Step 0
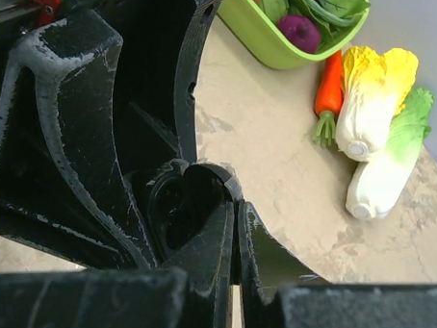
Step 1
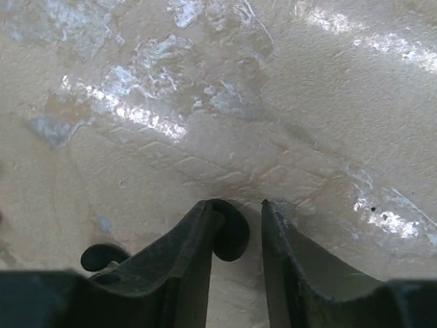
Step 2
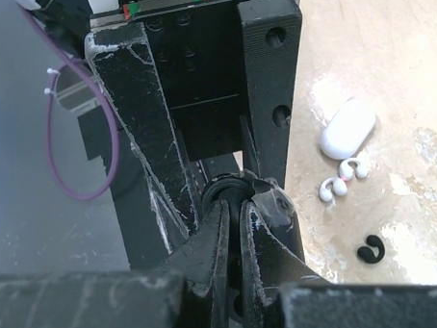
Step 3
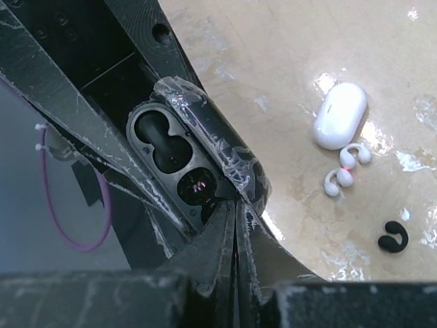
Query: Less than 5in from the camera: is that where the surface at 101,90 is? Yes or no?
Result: no
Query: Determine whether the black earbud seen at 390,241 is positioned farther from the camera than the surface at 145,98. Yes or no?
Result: yes
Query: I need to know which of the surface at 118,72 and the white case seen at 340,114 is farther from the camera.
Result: the white case seen at 340,114
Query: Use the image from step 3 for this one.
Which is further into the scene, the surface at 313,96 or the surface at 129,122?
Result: the surface at 313,96
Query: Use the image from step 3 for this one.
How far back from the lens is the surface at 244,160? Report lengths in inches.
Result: 5.6in
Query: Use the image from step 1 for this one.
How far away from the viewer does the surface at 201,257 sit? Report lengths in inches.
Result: 4.1in
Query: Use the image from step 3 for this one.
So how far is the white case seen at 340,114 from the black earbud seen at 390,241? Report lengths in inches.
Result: 4.7in
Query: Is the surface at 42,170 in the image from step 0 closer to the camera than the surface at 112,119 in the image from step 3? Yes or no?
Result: yes
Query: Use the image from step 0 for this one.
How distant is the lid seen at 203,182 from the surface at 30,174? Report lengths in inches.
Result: 2.4in
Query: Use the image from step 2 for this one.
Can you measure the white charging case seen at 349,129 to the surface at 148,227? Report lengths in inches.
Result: 9.3in
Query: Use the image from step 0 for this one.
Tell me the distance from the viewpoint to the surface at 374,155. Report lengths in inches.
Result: 21.1in
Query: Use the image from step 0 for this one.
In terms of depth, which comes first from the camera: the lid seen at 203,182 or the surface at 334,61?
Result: the lid seen at 203,182
